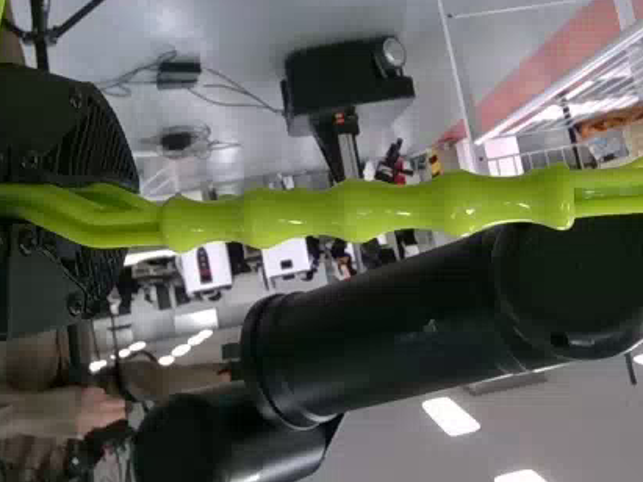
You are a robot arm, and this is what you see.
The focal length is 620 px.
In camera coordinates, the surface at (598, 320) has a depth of 0.2 meters.
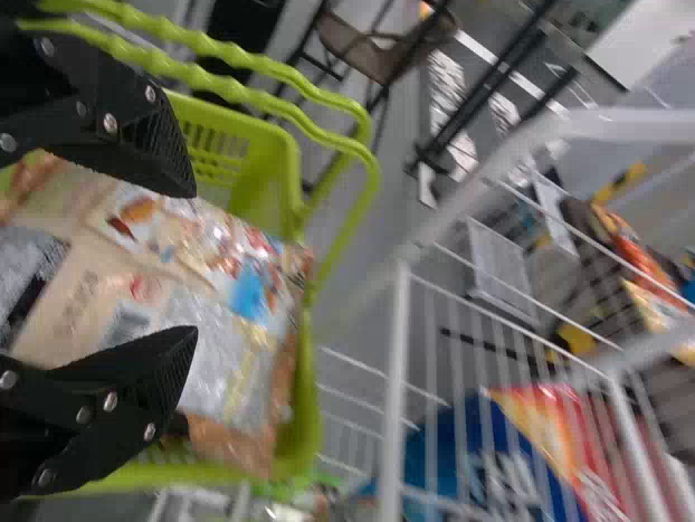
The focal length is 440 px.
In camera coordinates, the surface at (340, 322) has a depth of 0.4 meters.
